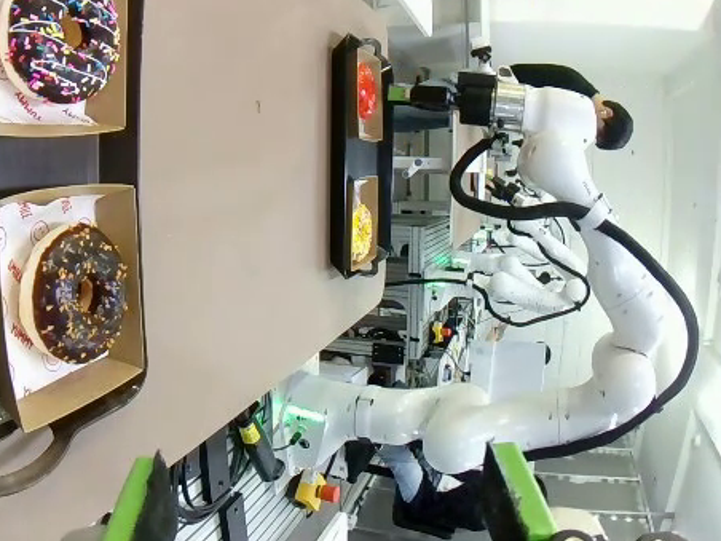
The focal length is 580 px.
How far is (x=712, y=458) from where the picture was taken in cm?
290.7

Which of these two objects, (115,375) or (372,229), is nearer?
(115,375)

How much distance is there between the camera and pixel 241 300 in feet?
2.103

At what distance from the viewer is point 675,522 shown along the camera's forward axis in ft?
10.732

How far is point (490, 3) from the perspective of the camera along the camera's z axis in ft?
12.275

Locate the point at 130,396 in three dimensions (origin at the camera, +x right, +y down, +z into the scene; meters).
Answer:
(-0.175, 0.096, 0.409)

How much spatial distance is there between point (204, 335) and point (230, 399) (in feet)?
0.318

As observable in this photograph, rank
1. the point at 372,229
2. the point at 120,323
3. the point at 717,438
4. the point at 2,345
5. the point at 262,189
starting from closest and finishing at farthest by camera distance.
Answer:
the point at 2,345 < the point at 120,323 < the point at 262,189 < the point at 372,229 < the point at 717,438

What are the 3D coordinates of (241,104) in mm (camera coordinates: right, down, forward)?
(-128, -181, 600)

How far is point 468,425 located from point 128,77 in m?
0.793

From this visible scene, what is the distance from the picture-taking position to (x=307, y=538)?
3.961 feet

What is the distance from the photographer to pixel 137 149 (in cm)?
40.8

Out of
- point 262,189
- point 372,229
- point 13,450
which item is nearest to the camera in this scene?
point 13,450

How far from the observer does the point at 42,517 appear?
13.87 inches

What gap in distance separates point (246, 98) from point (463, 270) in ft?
8.453

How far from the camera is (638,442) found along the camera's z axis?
4314mm

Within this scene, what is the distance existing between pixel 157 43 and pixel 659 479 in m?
4.483

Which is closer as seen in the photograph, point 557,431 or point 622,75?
point 557,431

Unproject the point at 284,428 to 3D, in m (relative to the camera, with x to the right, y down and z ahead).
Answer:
(-0.144, 0.303, 1.071)

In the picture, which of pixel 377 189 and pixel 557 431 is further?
pixel 377 189

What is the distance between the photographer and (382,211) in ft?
3.566

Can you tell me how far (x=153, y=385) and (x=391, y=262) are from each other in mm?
2237

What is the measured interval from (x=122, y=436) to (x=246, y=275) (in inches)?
9.98
